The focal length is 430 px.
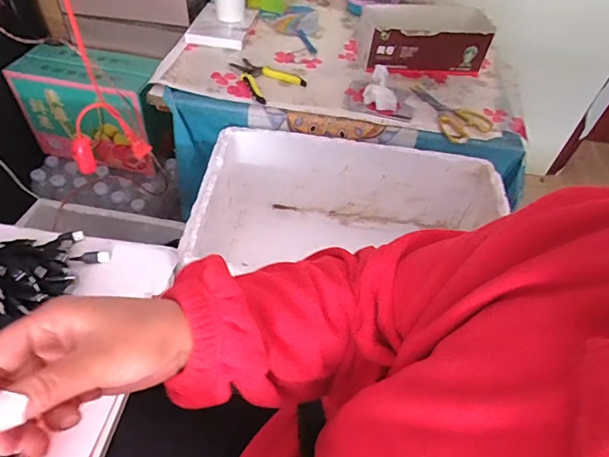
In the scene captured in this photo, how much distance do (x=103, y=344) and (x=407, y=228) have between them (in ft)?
2.568

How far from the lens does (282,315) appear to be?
33.1 centimetres

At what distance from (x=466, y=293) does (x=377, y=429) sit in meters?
0.107

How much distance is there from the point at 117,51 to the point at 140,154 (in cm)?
57.4

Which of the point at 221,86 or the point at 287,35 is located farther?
the point at 287,35

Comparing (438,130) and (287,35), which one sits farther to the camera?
(287,35)

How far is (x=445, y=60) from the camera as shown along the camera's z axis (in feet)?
3.046

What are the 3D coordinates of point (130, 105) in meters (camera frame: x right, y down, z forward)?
(-0.389, -0.274, 0.953)

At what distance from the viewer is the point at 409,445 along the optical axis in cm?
25.2

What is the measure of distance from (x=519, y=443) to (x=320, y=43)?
93.6cm

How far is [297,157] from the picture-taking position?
84.9 centimetres

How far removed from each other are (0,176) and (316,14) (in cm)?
82.5

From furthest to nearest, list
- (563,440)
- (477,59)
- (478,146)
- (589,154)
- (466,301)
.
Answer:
(589,154) → (477,59) → (478,146) → (466,301) → (563,440)

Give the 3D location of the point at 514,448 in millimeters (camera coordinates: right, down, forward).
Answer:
(99, 104, 201)

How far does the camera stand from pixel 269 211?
940 millimetres

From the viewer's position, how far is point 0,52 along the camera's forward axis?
932 mm

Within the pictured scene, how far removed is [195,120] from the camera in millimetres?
849

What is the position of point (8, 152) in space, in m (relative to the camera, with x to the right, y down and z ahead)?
(-0.742, -0.190, 1.058)

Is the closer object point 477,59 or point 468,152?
point 468,152

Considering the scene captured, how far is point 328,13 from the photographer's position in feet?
3.575

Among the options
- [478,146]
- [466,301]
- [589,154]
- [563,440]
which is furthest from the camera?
[589,154]

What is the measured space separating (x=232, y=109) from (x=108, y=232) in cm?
44.3

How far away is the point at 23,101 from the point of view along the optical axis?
3.309 feet
